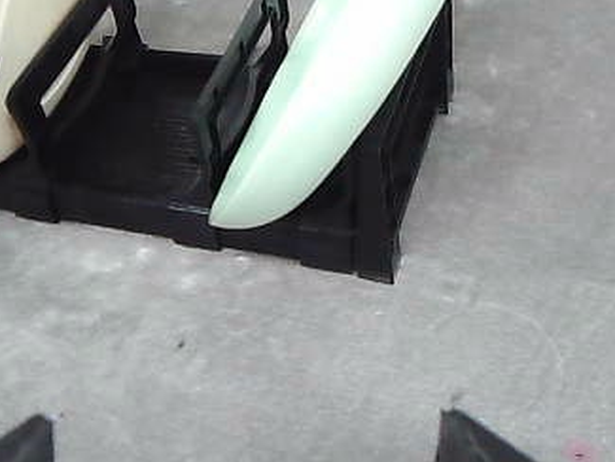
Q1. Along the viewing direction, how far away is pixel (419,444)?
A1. Around 0.312 metres.

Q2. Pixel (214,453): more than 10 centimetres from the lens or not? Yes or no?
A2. Yes.

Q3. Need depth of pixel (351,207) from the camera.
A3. Around 0.337 metres.

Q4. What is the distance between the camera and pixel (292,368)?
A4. Around 0.339 metres.

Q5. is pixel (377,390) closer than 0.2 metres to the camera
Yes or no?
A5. No.

